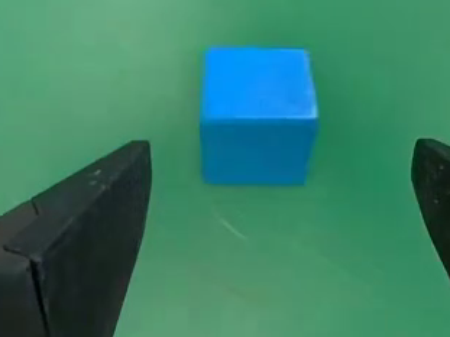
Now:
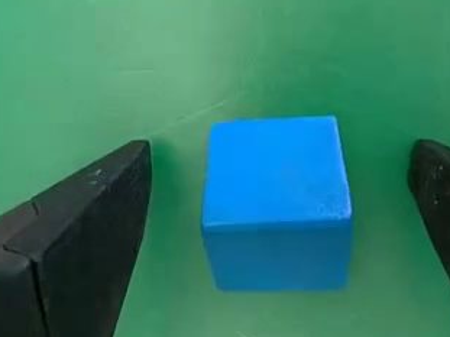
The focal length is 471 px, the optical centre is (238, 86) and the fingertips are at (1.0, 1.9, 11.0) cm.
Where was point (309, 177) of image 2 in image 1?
[285, 90]
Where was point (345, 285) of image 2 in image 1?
[309, 180]
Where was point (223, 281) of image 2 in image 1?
[212, 171]
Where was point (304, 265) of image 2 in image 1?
[274, 156]
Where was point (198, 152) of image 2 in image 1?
[192, 70]
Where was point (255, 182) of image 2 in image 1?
[241, 87]
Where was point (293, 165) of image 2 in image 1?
[268, 78]
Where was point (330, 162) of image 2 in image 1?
[301, 80]
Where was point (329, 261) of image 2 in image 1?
[297, 156]
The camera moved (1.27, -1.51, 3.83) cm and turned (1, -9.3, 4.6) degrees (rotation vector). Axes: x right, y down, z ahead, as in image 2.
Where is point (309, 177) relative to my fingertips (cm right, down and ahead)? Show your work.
Same point in image 1: (285, 90)
Lens distortion: small
Without the rotation = (285, 90) rotated by (-1, 9.3, -4.6) degrees = (365, 91)
Parallax in y = 91 - 177 = -86 px
Pixels from centre = 91 - 86 = 5 px
Depth = (focal length × move down - pixels from centre × move ahead) / parallax = (471 × (-1.51) - 5 × 3.83) / (-86) = (-711.21 - 19.15) / (-86) = -730.36 / (-86) = 8.5 cm
Right of the camera = (x - centre x) × depth / focal length = (309 - 238) × 8.5 / 471 = 1.3 cm
Down from the camera = (y - centre y) × depth / focal length = (177 - 86) × 8.5 / 471 = 1.6 cm
From the fingertips = (right, down, depth) - fingertips = (1.3, 1.6, 8.5) - (1.0, 1.9, 11.0) = (0.3, -0.3, -2.5) cm
Between the fingers? maybe
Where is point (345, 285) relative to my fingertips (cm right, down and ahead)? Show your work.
Same point in image 1: (309, 180)
Lens distortion: small
Without the rotation = (309, 180) rotated by (-1, 9.3, -4.6) degrees = (398, 183)
Parallax in y = 183 - 285 = -102 px
Pixels from centre = 183 - 86 = 97 px
Depth = (focal length × move down - pixels from centre × move ahead) / parallax = (471 × (-1.51) - 97 × 3.83) / (-102) = (-711.21 - 371.51) / (-102) = -1082.72 / (-102) = 10.6 cm
Right of the camera = (x - centre x) × depth / focal length = (345 - 238) × 10.6 / 471 = 2.4 cm
Down from the camera = (y - centre y) × depth / focal length = (285 - 86) × 10.6 / 471 = 4.5 cm
From the fingertips = (right, down, depth) - fingertips = (2.4, 4.5, 10.6) - (1.0, 1.9, 11.0) = (1.4, 2.6, -0.4) cm
Between the fingers? no
